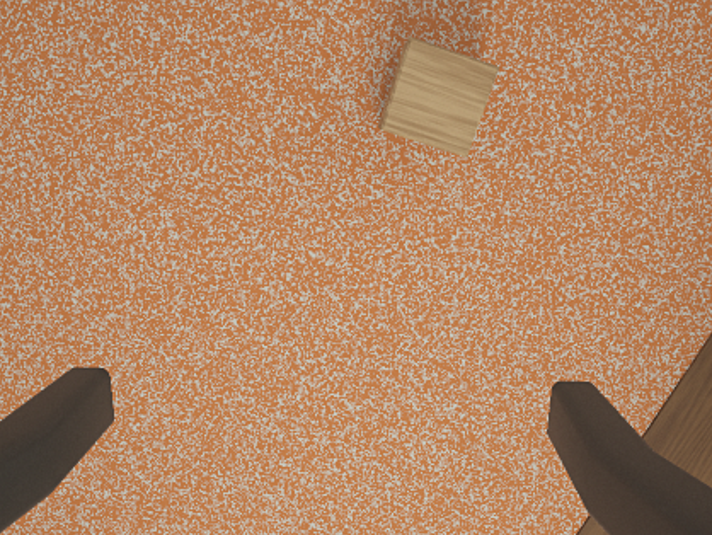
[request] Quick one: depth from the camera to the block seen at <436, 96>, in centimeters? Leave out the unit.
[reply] 24.3
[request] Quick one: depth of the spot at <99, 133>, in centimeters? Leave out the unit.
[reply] 28.6
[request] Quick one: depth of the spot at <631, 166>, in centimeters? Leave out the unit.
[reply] 28.9
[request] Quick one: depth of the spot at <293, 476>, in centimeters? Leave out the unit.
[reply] 33.7
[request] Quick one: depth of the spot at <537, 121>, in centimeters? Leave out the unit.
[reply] 28.3
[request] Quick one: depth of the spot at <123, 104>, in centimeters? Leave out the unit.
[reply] 28.2
